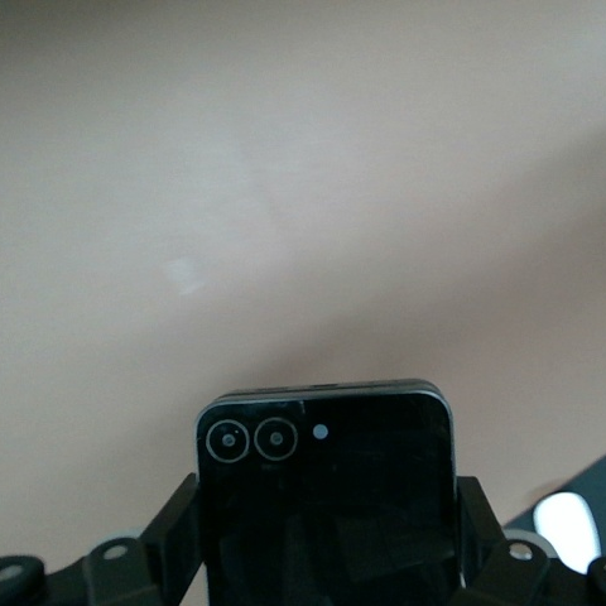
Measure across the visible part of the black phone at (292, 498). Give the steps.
Physical span ≈ 6.9 cm
Edges: (201, 503), (456, 491)
Span in pixels = sqrt((456 - 201)^2 + (503 - 491)^2) = 255 px
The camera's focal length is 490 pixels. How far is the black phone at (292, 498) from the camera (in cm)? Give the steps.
Depth = focal length * physical span / span in pixels = 490 * 6.9 / 255 = 13.3 cm
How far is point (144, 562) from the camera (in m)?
0.107
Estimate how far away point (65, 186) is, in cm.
40.8
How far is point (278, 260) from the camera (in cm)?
45.1
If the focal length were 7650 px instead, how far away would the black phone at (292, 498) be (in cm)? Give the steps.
Depth = focal length * physical span / span in pixels = 7650 * 6.9 / 255 = 207.0 cm
